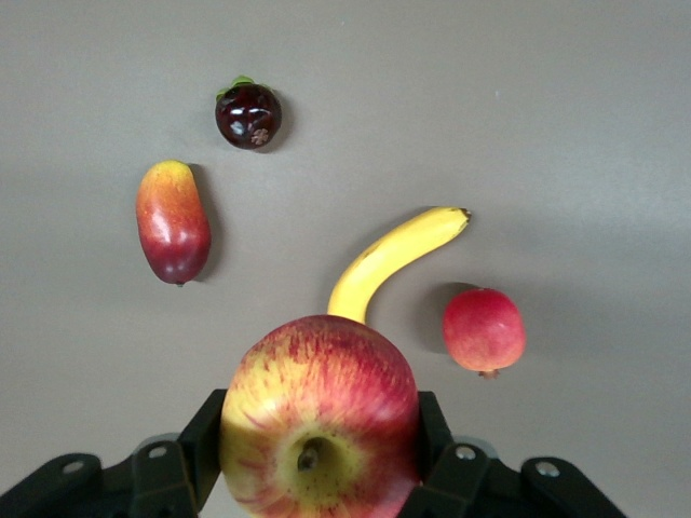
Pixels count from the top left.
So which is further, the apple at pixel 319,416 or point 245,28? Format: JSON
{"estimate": "point 245,28"}
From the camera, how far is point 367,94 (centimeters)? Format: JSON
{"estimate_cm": 41.0}
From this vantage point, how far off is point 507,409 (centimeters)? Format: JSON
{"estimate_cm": 45.3}
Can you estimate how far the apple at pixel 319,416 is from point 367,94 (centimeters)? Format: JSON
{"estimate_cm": 35.3}
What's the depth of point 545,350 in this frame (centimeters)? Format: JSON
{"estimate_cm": 43.8}
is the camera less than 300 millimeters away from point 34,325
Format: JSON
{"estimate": false}
